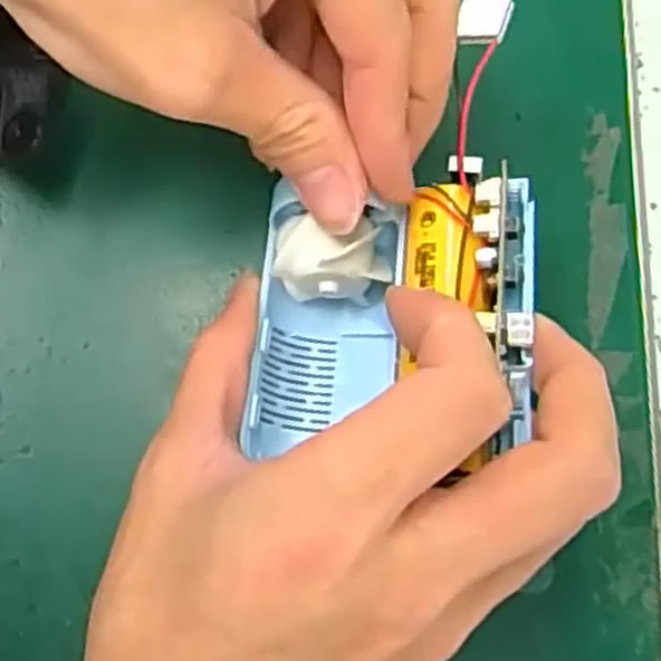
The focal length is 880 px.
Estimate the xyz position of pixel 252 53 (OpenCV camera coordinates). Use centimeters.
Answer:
(-1.7, -5.9, 18.5)

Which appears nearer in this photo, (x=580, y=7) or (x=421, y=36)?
(x=421, y=36)

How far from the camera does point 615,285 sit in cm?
25.8

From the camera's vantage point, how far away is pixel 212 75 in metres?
0.18

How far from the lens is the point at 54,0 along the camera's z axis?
0.546 feet

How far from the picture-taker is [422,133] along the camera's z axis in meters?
0.22

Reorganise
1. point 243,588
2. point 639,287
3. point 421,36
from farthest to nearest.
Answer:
1. point 639,287
2. point 421,36
3. point 243,588

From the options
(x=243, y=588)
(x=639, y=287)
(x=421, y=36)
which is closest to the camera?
(x=243, y=588)

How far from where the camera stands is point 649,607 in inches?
9.62

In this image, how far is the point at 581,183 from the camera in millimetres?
263

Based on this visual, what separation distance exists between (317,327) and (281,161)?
5.4 centimetres

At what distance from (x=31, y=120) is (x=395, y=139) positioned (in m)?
0.09

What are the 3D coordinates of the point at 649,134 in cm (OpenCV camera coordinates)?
(9.4, -5.8, 26.3)

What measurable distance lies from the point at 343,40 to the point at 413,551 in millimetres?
105

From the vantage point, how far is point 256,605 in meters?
0.17

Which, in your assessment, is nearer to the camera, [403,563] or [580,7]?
[403,563]

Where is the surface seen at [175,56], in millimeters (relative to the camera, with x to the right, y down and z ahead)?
(-31, -56, 175)

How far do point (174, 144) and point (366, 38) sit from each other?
0.12 meters

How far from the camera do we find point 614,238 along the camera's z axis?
0.852ft

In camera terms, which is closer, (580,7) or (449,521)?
(449,521)

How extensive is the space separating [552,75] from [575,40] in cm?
1.4

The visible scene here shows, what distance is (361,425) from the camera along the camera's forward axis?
175mm

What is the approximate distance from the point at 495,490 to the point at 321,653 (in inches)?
1.85
